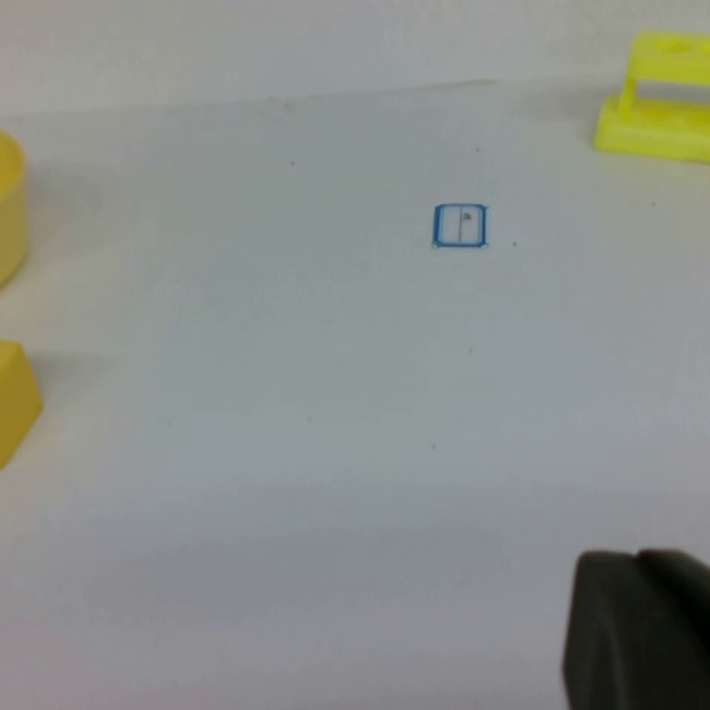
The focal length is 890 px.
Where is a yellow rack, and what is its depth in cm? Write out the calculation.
Position in the image: (648, 126)
Endpoints: (676, 158), (687, 36)
Span in pixels = sqrt((687 - 676)^2 + (158 - 36)^2) = 122 px
Actual span: about 6.9 cm
Distance = focal length * actual span / span in pixels = 890 * 6.9 / 122 = 50.3 cm
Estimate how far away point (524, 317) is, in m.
0.413
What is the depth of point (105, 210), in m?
0.509
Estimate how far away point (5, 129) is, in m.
0.593
